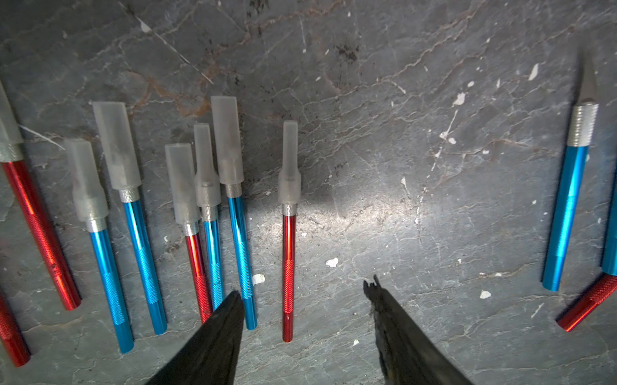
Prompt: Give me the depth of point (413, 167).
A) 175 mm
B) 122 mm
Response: B

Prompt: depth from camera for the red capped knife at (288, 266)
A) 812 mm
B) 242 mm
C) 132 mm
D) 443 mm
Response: C

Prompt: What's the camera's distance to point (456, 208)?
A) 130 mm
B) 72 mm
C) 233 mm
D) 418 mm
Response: A

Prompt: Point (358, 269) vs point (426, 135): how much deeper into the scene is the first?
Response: 26 mm.

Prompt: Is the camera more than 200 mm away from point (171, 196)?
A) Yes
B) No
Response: B

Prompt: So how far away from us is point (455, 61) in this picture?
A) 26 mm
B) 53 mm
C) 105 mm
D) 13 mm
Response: C

